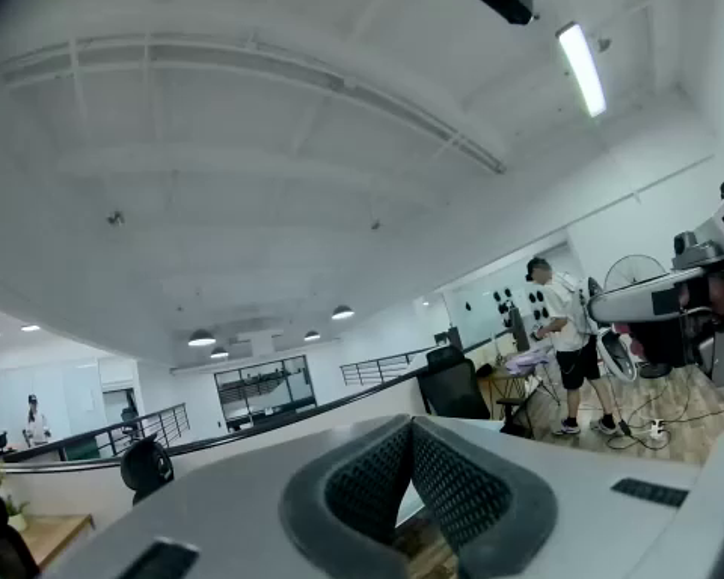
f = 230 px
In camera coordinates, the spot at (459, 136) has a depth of 2.28 m.
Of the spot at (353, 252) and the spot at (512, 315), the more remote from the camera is the spot at (353, 252).
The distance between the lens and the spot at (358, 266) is 5.97 m.
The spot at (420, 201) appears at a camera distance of 3.66 m.
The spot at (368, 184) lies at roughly 3.20 m from the camera.
